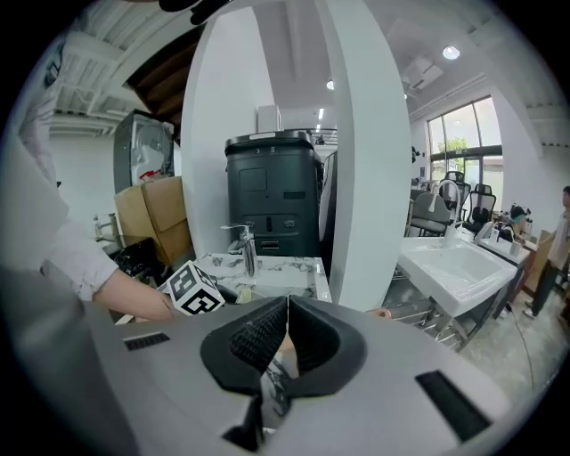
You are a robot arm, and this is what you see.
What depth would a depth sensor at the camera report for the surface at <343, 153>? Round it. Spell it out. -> forty-six centimetres
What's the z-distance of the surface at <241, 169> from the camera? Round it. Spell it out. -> seventy centimetres
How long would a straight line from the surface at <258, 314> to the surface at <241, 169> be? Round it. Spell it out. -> seventy-seven centimetres
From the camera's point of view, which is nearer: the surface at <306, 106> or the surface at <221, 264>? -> the surface at <221, 264>
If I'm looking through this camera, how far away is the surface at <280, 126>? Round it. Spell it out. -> one hundred sixty-six centimetres
